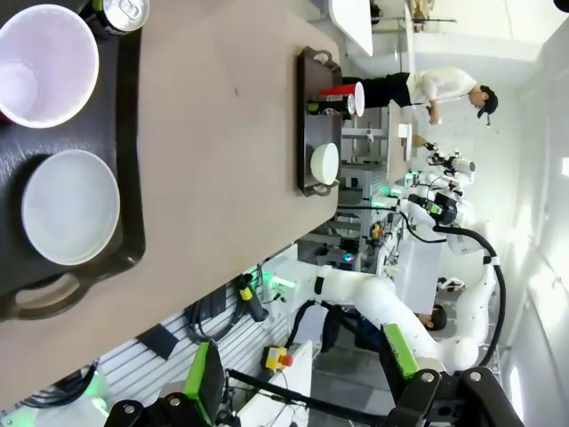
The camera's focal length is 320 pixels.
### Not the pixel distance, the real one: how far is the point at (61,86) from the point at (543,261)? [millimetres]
4142 millimetres

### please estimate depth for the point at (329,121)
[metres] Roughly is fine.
0.98 metres

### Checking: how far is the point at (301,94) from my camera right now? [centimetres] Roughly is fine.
76 centimetres

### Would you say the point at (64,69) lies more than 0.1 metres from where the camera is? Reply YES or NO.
YES

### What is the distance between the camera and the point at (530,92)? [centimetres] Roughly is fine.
320 centimetres

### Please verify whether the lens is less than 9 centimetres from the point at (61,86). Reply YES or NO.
NO

